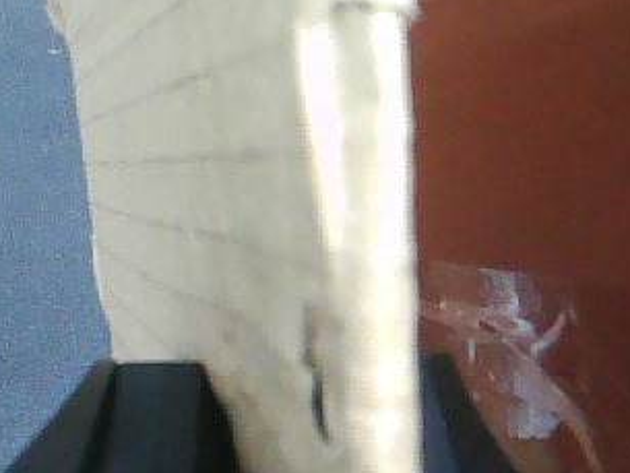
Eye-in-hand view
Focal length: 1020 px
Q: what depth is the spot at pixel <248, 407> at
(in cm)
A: About 9.3 cm from the camera.
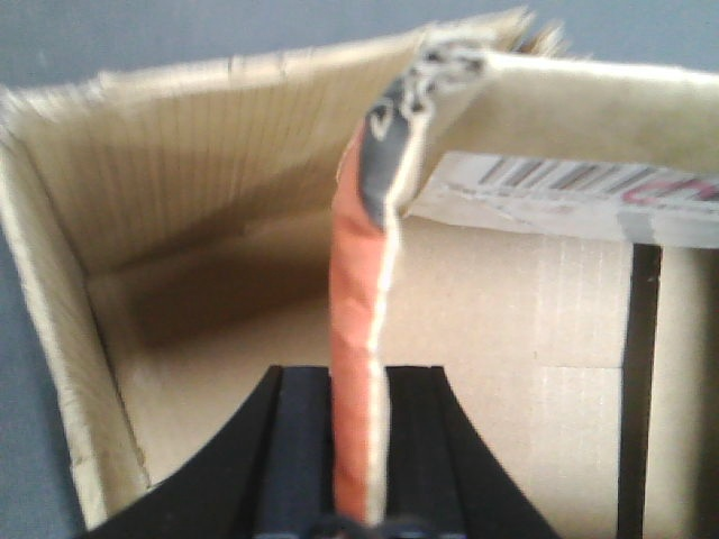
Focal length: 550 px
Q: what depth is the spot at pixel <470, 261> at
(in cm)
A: About 26.1 cm from the camera.
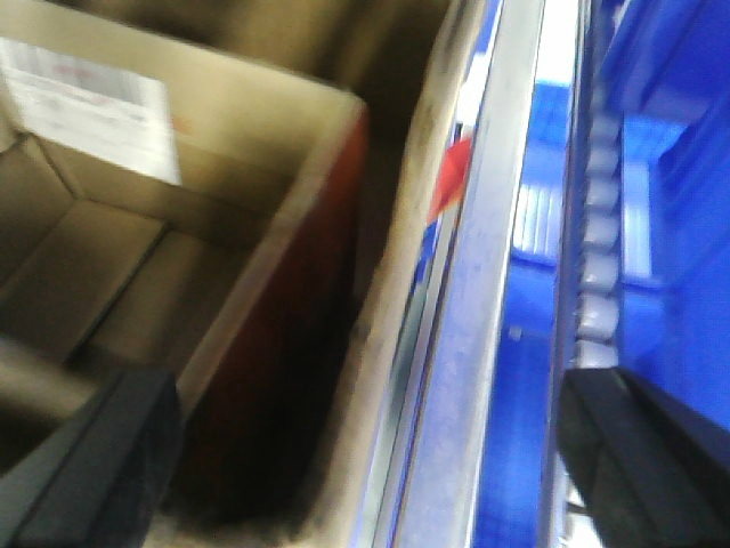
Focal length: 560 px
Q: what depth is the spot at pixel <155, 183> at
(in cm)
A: About 34.1 cm from the camera.
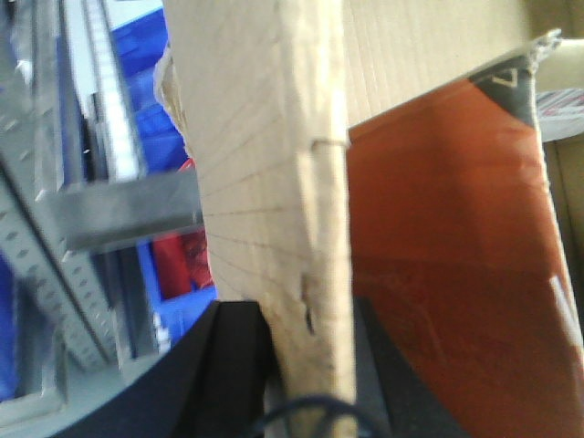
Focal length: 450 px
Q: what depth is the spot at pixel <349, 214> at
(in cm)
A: About 20.6 cm from the camera.
